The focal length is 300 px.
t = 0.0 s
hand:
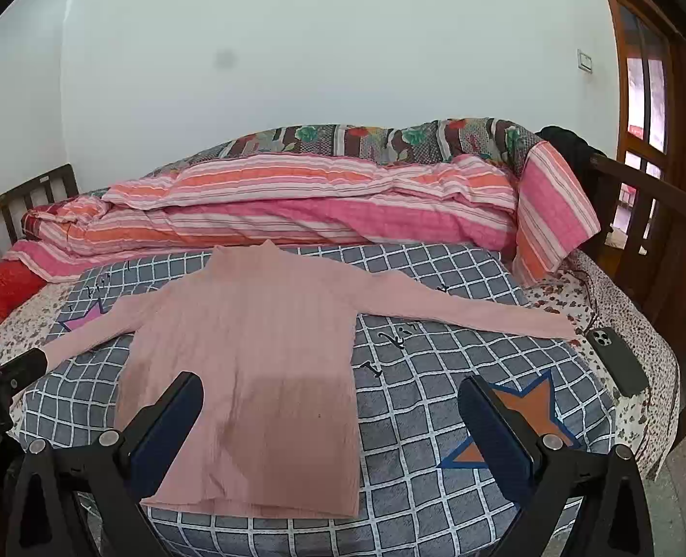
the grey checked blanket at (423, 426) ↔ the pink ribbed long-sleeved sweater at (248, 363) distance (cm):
22.8
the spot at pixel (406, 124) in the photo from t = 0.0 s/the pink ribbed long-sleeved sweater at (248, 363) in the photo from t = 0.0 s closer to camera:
pink ribbed long-sleeved sweater at (248, 363) in the photo from t = 0.0 s
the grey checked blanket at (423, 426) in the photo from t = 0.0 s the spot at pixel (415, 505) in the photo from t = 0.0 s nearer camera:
spot at pixel (415, 505) in the photo from t = 0.0 s
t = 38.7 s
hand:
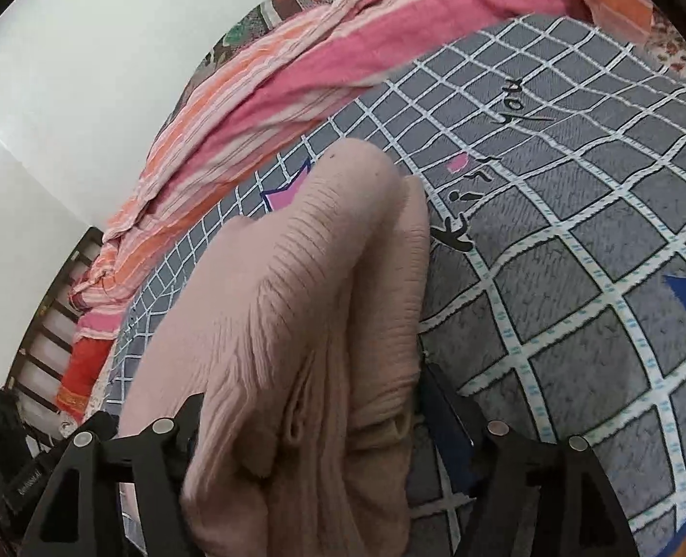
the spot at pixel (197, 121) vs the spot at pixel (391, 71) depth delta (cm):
9.7
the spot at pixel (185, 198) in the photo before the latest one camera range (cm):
62.0
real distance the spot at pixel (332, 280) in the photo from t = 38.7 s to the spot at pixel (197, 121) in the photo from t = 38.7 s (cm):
46.0
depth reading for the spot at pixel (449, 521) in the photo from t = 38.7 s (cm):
6.9
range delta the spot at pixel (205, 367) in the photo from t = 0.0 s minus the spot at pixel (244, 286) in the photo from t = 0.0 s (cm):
-18.1
